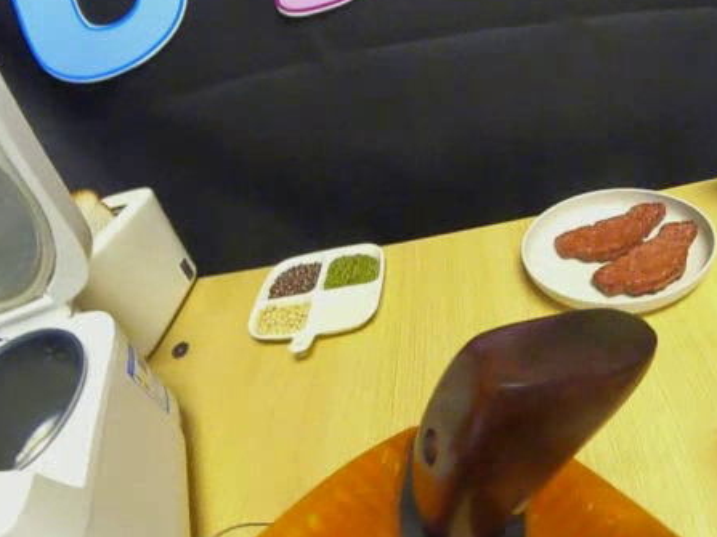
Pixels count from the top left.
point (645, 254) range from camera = 461 millimetres
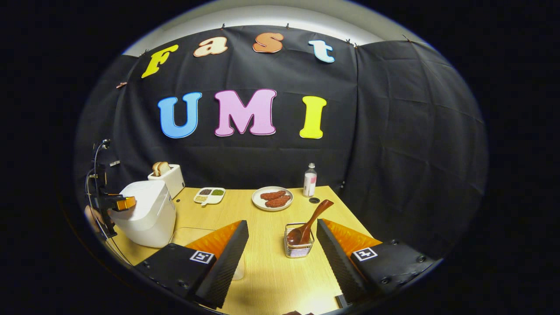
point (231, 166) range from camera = 814 millimetres
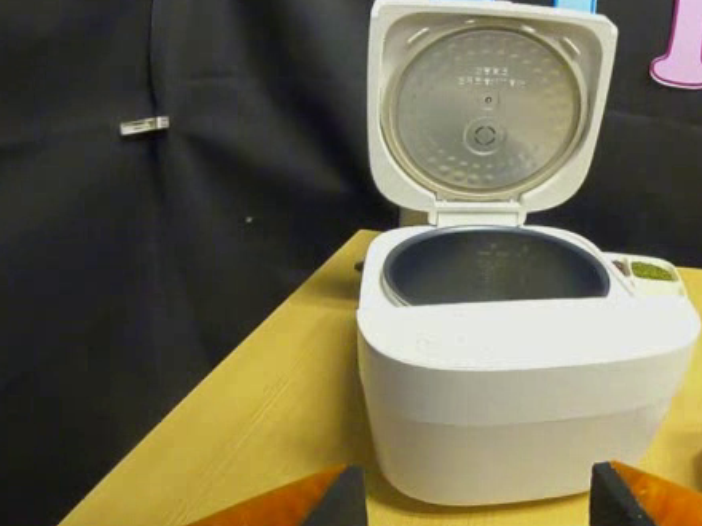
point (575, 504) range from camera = 339 millimetres
